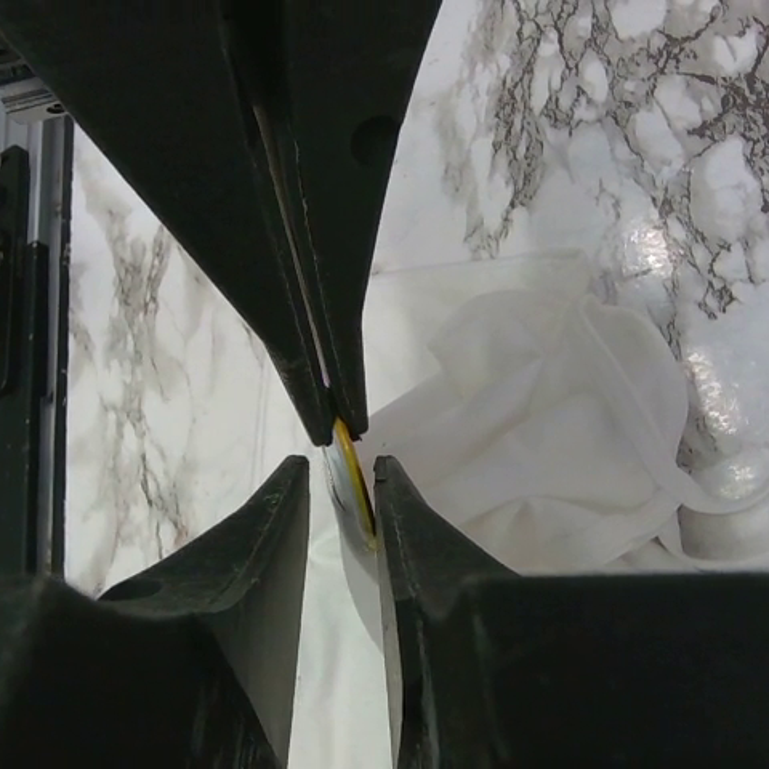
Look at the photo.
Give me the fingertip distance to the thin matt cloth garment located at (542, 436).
73 millimetres from the fingertips.
